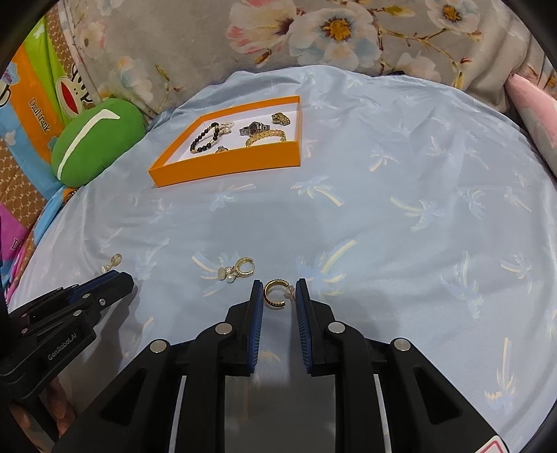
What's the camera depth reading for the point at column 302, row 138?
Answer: ~27.9 cm.
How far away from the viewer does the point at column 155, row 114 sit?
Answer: ~54.2 cm.
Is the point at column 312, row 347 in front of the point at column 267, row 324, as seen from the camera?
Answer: Yep.
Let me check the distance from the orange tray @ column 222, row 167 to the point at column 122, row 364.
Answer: ~23.1 cm.
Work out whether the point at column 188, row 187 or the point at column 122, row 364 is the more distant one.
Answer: The point at column 188, row 187.
